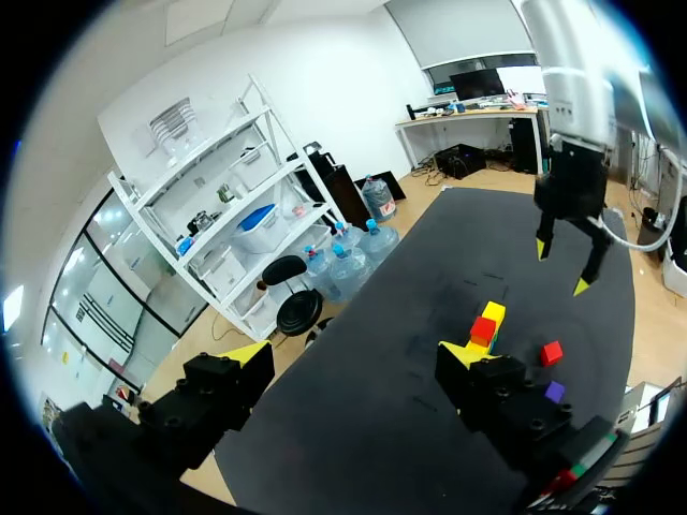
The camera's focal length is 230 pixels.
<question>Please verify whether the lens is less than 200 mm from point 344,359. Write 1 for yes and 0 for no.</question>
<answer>0</answer>
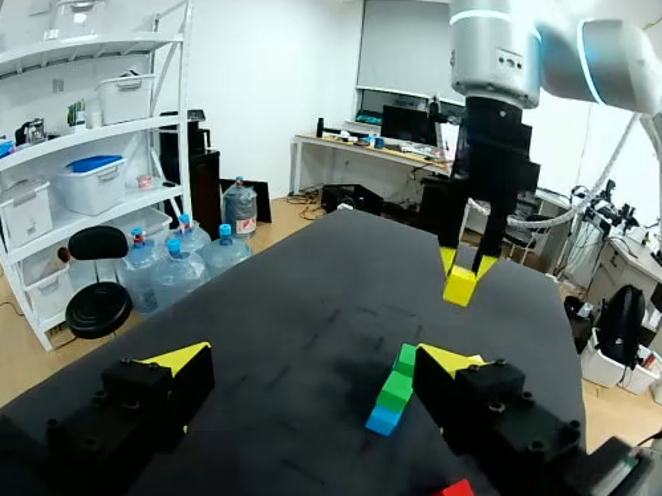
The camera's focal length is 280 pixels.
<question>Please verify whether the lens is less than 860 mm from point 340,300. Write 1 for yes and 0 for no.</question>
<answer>1</answer>
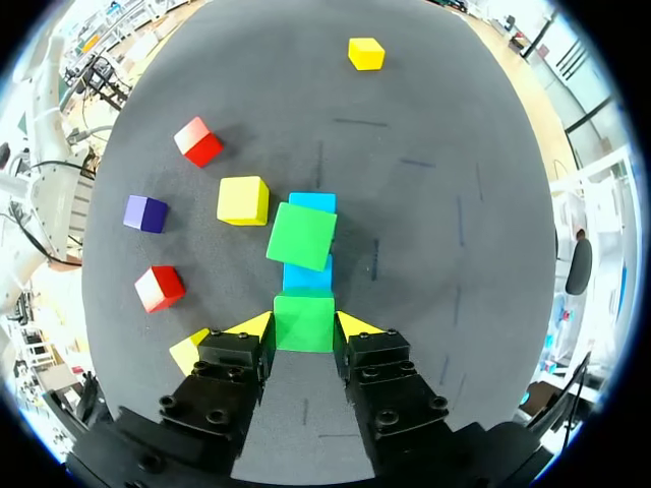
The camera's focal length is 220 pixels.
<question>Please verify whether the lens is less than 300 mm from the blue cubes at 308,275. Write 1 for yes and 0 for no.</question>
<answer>1</answer>
